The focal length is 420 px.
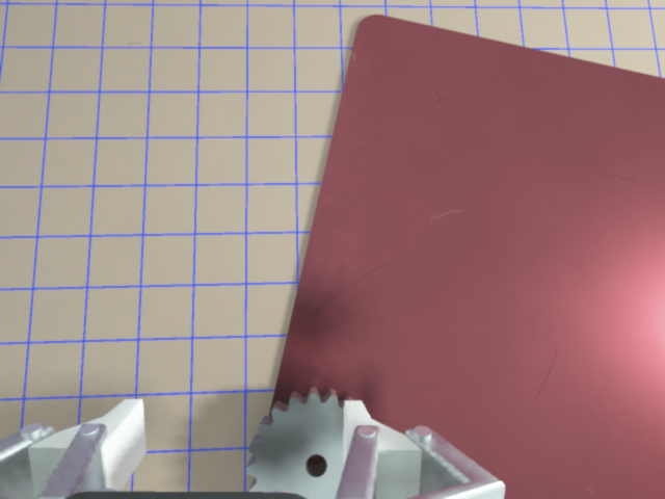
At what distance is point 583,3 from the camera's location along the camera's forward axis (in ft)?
0.671

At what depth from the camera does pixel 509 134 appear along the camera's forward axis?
0.191 meters

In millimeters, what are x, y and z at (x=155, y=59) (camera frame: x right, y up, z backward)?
(-80, 85, -190)

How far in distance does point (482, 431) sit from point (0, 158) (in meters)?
0.232

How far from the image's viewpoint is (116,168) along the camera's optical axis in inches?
7.16

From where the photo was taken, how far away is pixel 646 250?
0.607 feet

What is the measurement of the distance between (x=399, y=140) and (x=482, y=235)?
0.181ft

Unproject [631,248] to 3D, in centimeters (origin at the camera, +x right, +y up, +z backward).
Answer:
(13.1, 0.0, -18.5)

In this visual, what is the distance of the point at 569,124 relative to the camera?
0.633 feet

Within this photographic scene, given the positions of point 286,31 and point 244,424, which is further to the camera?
point 286,31

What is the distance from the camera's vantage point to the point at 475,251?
18.2 cm

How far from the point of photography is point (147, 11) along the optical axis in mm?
194

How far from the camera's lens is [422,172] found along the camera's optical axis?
0.611ft

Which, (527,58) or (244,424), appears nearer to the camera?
(244,424)

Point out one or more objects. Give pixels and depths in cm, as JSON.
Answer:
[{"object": "gear", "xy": [297, 443], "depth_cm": 15.4}]

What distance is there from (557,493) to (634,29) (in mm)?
213

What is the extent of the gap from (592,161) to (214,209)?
0.170 m
